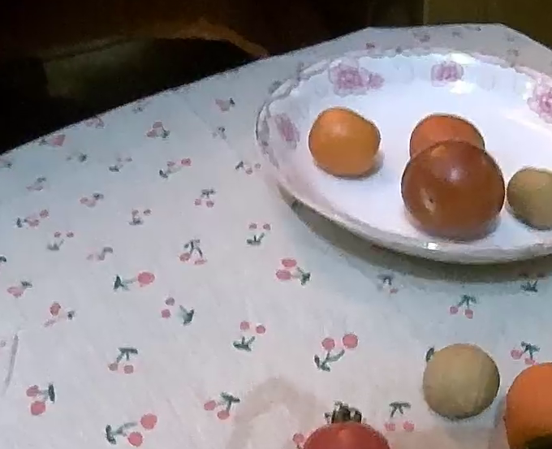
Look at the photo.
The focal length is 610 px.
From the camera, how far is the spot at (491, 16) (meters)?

0.476

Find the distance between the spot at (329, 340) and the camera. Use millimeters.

224

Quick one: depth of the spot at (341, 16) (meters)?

0.527

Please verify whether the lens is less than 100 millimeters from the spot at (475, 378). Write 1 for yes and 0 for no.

0

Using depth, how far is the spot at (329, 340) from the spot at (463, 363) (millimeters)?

54

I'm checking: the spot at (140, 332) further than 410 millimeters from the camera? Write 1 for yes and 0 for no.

0

